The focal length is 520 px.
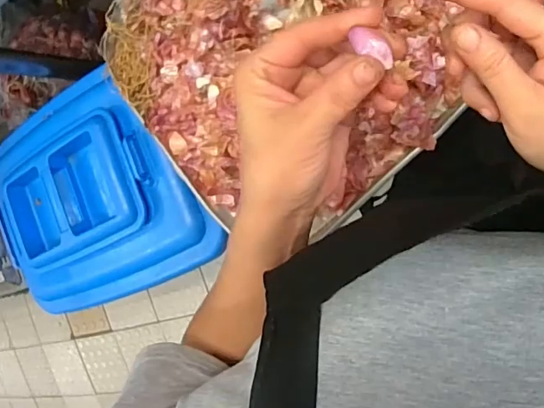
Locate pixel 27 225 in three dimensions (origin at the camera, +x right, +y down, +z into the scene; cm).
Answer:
(-41.5, 5.0, 80.8)

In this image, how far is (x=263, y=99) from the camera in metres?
0.261

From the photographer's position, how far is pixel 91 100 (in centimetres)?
70.7

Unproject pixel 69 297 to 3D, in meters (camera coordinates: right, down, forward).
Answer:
(-0.337, 0.165, 0.808)

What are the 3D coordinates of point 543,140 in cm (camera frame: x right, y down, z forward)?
(13.4, -2.8, 22.8)

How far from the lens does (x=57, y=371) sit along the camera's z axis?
1.669m

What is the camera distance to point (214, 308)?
0.366 metres

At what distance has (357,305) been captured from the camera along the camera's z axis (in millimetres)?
248

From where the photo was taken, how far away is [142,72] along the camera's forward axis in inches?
20.97

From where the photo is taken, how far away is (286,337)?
0.792ft

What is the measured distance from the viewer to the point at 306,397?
0.712 feet

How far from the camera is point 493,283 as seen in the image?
235 millimetres
